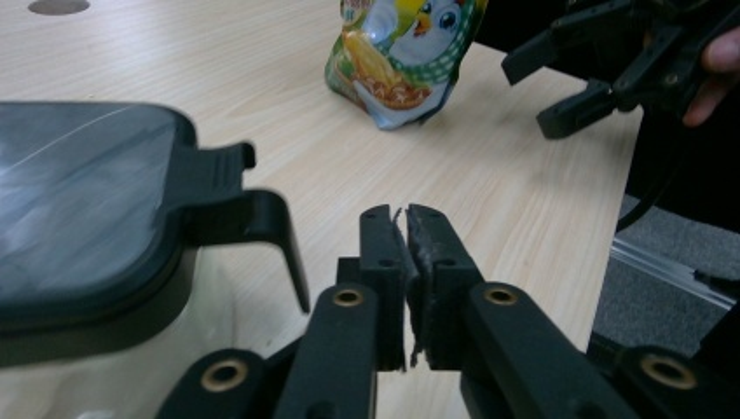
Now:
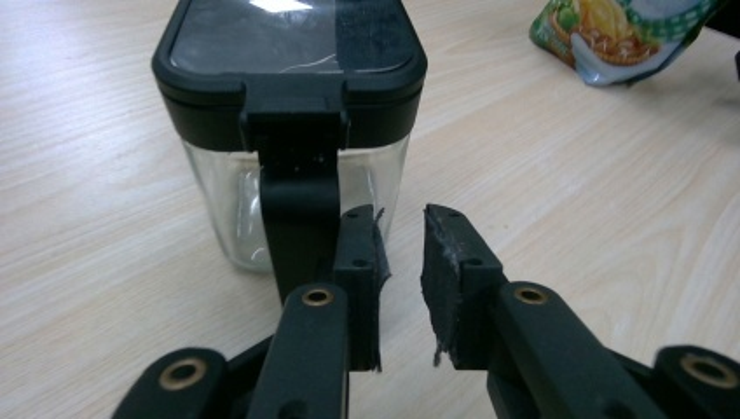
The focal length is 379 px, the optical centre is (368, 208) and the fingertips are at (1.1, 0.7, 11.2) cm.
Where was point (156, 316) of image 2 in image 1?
out of view
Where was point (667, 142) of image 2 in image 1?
[455, 181]
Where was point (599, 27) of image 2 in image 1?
[372, 74]
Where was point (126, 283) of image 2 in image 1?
out of view
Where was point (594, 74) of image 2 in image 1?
[383, 118]
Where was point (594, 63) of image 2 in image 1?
[380, 108]
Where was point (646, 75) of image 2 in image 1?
[432, 113]
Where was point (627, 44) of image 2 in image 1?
[400, 90]
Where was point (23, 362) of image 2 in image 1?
out of view
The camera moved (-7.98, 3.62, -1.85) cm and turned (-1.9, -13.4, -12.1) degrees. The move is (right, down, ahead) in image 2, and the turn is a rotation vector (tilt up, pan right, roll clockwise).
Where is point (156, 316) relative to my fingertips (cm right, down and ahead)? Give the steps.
Same point in image 1: out of view, so can't triangulate
Depth ≈ 14.1 cm
Right of the camera = (x − centre x) × depth / focal length = (156 − 368) × 14.1 / 379 = -7.9 cm
Down from the camera = (y − centre y) × depth / focal length = (316 − 208) × 14.1 / 379 = 4.0 cm
From the fingertips = (right, down, depth) − fingertips = (-7.9, 4.0, 14.1) − (1.1, 0.7, 11.2) = (-9.0, 3.3, 2.9) cm
Between the fingers? no
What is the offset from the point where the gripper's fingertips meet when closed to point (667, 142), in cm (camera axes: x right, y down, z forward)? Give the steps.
Same point in image 1: (455, 181)
Lens distortion: small
Without the rotation = (455, 181) rotated by (1.9, 13.4, 12.1) degrees = (561, 196)
Parallax in x = 561 − 667 = -106 px
Pixels from centre = 561 − 368 = 193 px
Depth = (focal length × move right − pixels from centre × move ahead) / parallax = (379 × (-7.98) − 193 × (-1.85)) / (-106) = (-3024.42 − (-357.05)) / (-106) = -2667.37 / (-106) = 25.2 cm
Right of the camera ≈ 20.2 cm
Down from the camera ≈ -4.5 cm
From the fingertips = (right, down, depth) − fingertips = (20.2, -4.5, 25.2) − (1.1, 0.7, 11.2) = (19.1, -5.2, 14.0) cm
Between the fingers? no
